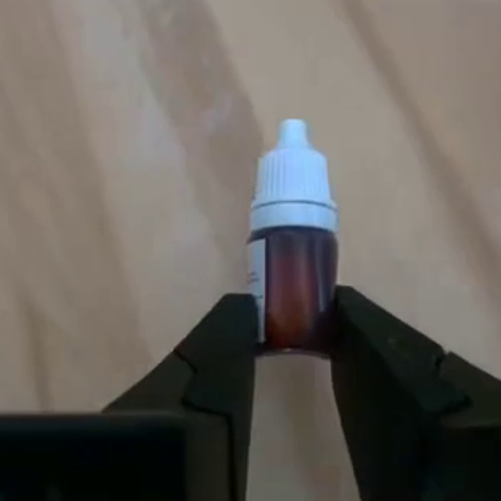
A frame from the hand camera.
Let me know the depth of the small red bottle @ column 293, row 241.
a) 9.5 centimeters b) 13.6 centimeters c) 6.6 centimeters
a) 9.5 centimeters
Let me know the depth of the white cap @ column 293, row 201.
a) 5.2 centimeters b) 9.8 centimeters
b) 9.8 centimeters
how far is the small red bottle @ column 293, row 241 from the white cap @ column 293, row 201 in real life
0.8 centimeters
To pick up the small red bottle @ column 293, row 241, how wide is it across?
1.6 centimeters
